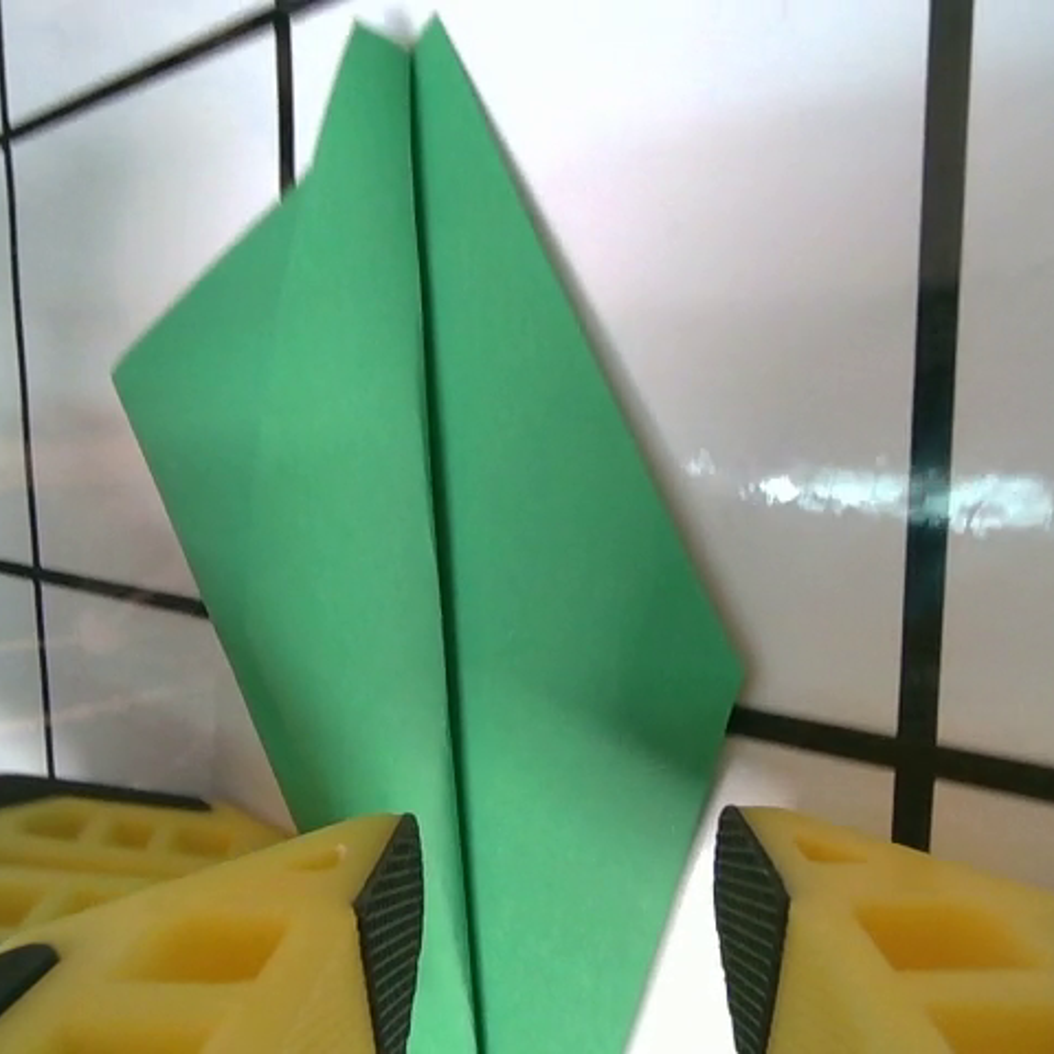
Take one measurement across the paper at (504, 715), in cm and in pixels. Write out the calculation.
True span ≈ 13.0 cm
Endpoints: (272, 211), (638, 1004)
Apparent span = √((638 − 272)² + (1004 − 211)²) = 873 px
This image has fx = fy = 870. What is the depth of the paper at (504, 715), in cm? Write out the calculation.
Distance = focal length × true span / apparent span = 870 × 13.0 / 873 = 13.0 cm
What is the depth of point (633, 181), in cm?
10.3
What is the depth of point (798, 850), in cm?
7.8
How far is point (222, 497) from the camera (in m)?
0.15
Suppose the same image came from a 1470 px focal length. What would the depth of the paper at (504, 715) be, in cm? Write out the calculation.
Distance = focal length × true span / apparent span = 1470 × 13.0 / 873 = 21.9 cm
